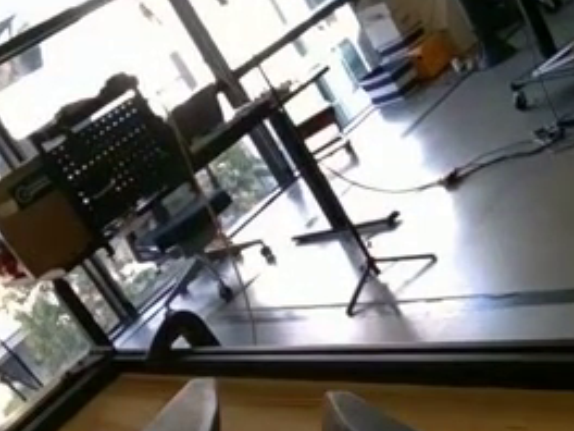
**Would you mind estimating how wide the cardboard box at (31, 214) is? No need to be exact.**
Around 0.3 m

**What length does the cardboard box at (31, 214) have? No need to be exact.**
Around 0.4 m

**depth from camera for the cardboard box at (31, 214)
No need to be exact.**
Around 2.5 m

